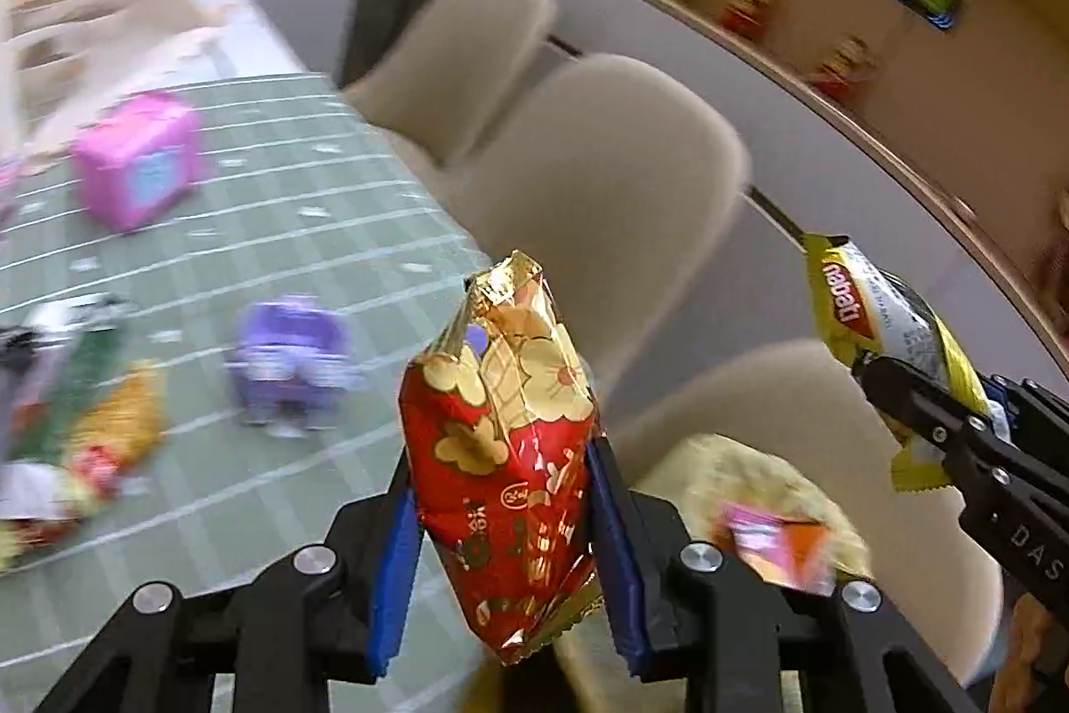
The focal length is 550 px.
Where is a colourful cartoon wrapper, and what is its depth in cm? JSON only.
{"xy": [870, 311], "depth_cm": 15.6}
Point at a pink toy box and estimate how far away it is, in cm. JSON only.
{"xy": [139, 159], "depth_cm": 32.0}
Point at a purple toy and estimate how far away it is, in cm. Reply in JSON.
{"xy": [287, 364], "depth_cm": 27.4}
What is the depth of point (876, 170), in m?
0.673
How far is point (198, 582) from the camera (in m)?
0.220
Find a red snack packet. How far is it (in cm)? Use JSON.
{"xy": [495, 404], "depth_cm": 10.0}
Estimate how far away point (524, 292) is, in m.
0.118
